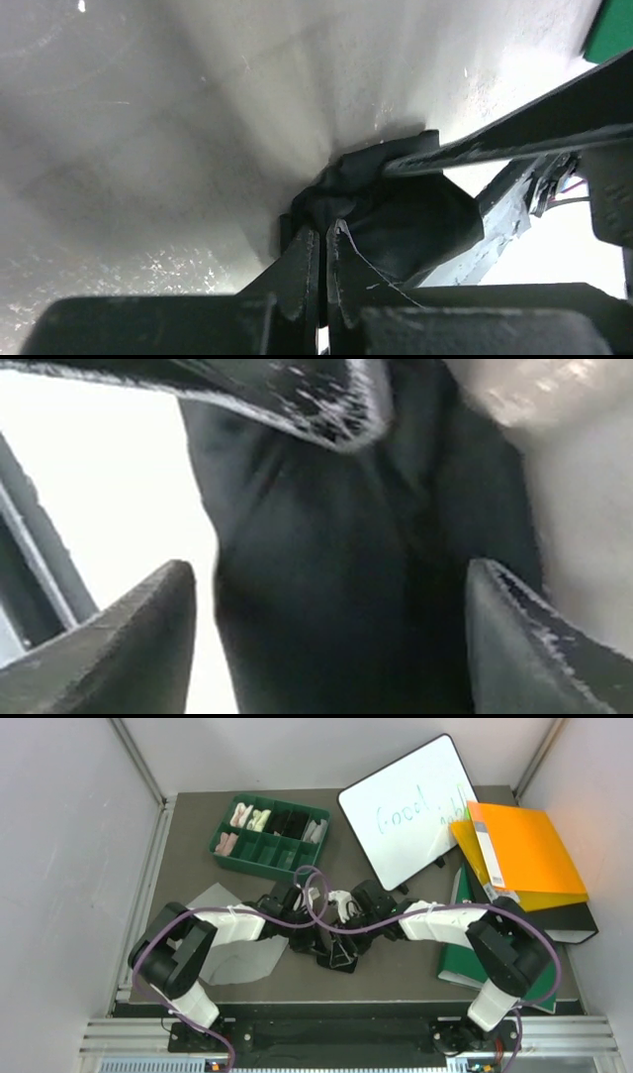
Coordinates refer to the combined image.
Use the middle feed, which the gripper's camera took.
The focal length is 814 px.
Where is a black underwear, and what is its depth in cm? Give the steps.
Position in the image: (352, 626)
Opposite edges: (216, 605), (533, 530)
Span in pixels = √((533 − 216)² + (605 − 530)²) = 326 px
Physical span ≈ 5.8 cm
Distance from the camera = focal length × physical span ÷ span in pixels = 814 × 5.8 ÷ 326 = 14.5 cm
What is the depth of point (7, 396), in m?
0.223
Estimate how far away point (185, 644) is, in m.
0.135
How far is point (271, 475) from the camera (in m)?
0.145
